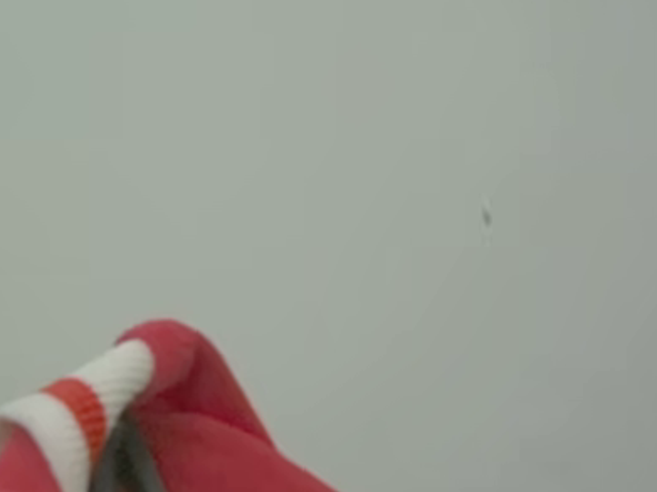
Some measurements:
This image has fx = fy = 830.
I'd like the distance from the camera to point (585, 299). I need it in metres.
0.535
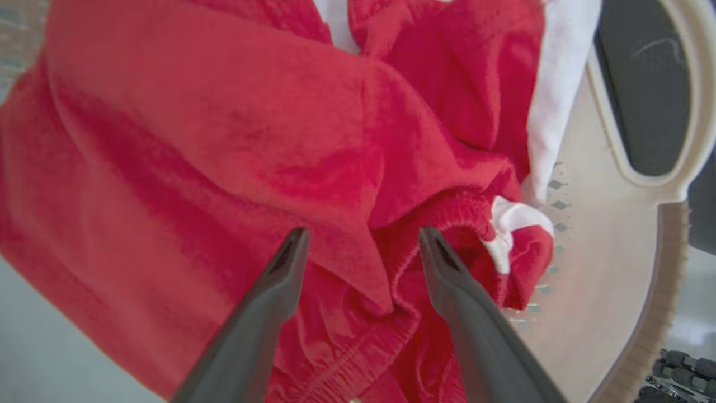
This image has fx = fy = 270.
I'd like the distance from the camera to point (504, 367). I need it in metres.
0.058
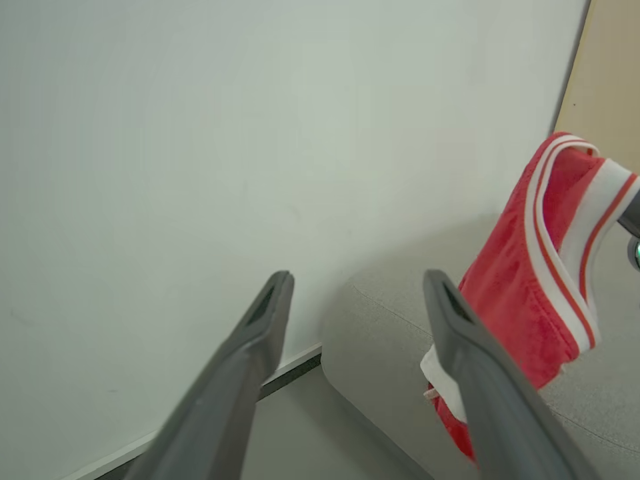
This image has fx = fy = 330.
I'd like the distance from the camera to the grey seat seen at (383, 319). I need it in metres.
0.551
